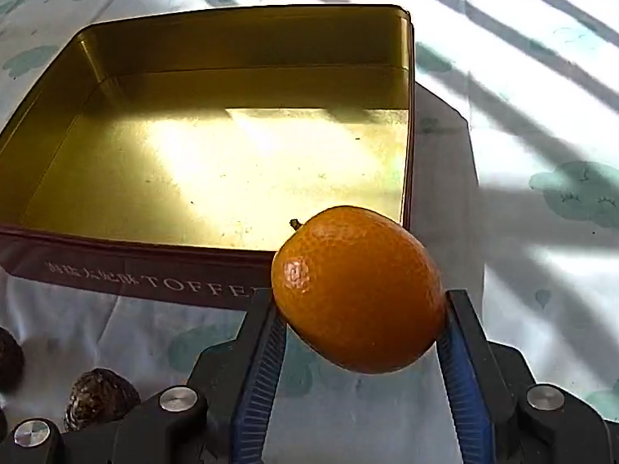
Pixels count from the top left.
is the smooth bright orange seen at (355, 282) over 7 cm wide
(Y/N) N
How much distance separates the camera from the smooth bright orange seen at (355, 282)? 10.2 cm
